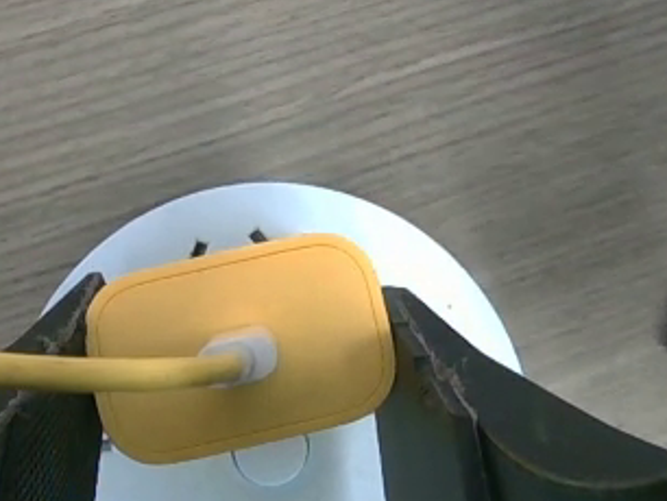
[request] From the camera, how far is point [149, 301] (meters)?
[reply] Around 0.119 m.
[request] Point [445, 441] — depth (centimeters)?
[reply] Approximately 9.8 cm.
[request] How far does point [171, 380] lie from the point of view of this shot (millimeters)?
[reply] It's 109 mm away.
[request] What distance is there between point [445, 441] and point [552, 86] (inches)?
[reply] 5.4 in
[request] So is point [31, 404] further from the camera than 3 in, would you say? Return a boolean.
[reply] true
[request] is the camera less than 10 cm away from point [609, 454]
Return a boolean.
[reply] true
